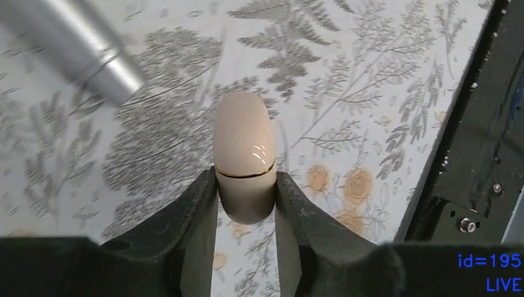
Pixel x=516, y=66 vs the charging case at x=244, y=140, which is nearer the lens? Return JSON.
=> {"answer": "charging case at x=244, y=140"}
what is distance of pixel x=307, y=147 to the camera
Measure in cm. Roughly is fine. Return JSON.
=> {"answer_cm": 26}
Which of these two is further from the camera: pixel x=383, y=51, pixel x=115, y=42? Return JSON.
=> {"answer": "pixel x=383, y=51"}
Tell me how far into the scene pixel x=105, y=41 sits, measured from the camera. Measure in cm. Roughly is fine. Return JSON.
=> {"answer_cm": 17}
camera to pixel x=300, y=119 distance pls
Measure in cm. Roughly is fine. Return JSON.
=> {"answer_cm": 25}
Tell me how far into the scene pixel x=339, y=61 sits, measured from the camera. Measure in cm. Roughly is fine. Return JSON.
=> {"answer_cm": 26}
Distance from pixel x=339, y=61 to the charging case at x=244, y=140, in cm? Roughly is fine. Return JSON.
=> {"answer_cm": 16}
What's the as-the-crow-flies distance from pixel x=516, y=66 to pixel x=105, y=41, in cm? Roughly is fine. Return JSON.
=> {"answer_cm": 36}
